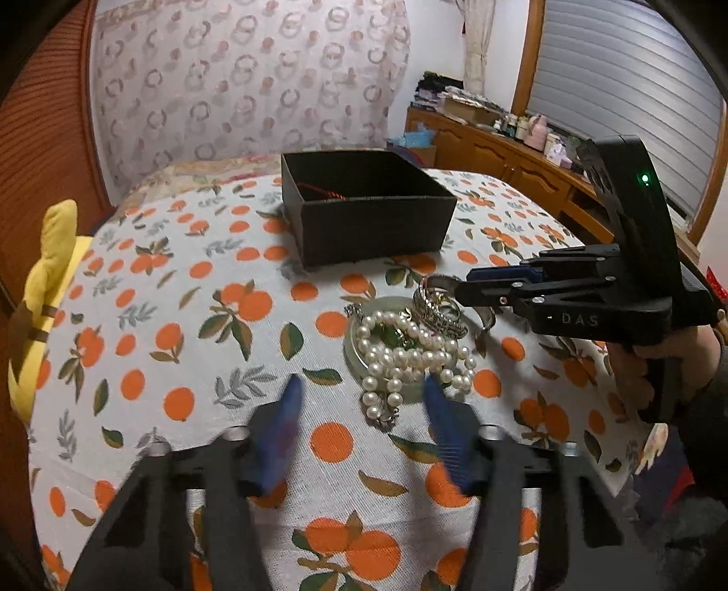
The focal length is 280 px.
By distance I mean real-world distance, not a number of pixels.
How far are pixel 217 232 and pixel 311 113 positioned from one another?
198.3 cm

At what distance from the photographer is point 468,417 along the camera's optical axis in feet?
0.288

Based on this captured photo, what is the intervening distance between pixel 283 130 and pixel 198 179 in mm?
1037

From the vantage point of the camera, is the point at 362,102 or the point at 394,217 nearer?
the point at 394,217

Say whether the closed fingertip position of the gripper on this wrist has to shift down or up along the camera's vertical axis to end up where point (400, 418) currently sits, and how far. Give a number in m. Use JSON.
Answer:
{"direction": "down", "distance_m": 0.023}

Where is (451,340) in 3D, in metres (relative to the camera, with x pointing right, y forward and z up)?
(0.053, 0.163, -0.019)

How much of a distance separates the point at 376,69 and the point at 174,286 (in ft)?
7.315

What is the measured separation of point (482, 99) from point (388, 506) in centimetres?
206.0

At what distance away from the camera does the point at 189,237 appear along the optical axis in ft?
0.749

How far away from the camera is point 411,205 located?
0.655 feet

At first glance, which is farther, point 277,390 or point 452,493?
point 277,390

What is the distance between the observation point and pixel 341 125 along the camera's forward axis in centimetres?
180.3

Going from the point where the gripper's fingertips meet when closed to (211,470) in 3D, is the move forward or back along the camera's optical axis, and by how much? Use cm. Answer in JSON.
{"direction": "back", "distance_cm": 7.4}

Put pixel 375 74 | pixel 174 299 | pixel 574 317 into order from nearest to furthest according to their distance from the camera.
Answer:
pixel 574 317 < pixel 174 299 < pixel 375 74

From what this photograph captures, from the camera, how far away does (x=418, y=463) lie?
0.408 ft

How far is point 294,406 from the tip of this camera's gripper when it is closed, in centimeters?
3.7

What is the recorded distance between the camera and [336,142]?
6.214 feet

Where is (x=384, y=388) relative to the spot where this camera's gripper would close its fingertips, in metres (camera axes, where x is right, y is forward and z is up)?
(0.011, 0.010, -0.006)

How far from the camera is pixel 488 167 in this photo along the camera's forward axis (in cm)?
141.2

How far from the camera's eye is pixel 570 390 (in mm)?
161

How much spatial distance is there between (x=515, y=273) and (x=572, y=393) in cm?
10.1

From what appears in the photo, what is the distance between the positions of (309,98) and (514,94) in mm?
1485

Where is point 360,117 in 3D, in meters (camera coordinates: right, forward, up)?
(-0.026, 1.785, 1.482)

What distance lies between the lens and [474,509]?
0.351 ft

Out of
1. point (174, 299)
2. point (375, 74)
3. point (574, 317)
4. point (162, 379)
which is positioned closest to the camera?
point (574, 317)

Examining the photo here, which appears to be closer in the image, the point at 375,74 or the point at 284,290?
the point at 284,290

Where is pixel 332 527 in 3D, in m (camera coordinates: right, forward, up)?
(-0.014, 0.098, -0.098)
